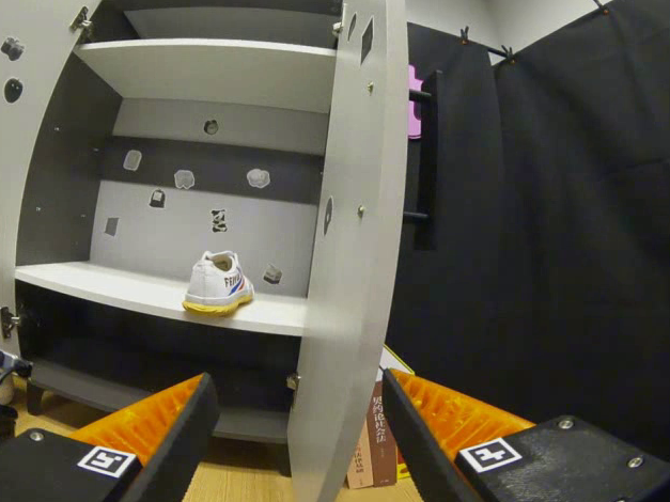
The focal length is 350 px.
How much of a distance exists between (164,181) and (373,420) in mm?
662

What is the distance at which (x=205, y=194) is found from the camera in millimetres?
688

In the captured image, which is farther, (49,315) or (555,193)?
(555,193)

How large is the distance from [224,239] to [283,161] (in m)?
0.233

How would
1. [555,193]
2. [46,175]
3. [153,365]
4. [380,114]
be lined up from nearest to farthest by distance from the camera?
[380,114]
[46,175]
[153,365]
[555,193]

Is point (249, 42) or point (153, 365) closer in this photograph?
point (249, 42)

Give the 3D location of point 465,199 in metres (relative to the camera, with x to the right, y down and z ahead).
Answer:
(0.391, -0.164, 0.953)

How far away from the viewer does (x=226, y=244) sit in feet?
2.301

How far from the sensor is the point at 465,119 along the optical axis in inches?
38.01

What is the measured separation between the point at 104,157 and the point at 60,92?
25.0 centimetres

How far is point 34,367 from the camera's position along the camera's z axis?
16.55 inches

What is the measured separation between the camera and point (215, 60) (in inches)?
18.54

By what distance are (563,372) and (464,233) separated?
21.42 inches

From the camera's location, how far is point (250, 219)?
70.9cm

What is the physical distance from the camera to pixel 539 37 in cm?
121.9

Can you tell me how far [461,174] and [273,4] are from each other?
73.6 cm

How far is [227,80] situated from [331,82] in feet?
0.670

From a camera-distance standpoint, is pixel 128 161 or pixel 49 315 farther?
pixel 128 161

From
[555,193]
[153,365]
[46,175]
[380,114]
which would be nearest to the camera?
[380,114]

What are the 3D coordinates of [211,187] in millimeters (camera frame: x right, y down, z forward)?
(-267, -153, 689)

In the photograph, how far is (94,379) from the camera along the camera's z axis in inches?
19.54

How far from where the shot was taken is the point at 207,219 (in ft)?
2.267

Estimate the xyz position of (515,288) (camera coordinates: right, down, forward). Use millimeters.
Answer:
(536, 139, 908)
